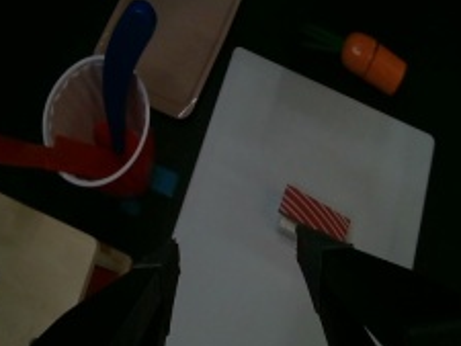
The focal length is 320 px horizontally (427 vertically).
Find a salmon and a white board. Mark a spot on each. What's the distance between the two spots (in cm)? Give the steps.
Salmon: at (314, 213), depth ≈ 33.8 cm
White board: at (277, 240), depth ≈ 35.5 cm
Gap in the image plane ≈ 4.3 cm
Depth gap = 35.5 - 33.8 = 1.7 cm
Distance = √(gap in the image plane² + depth gap²) = √(4.3² + 1.7²) = 4.6 cm
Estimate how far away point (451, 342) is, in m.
0.07
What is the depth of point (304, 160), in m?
0.37
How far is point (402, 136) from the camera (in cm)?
36.5
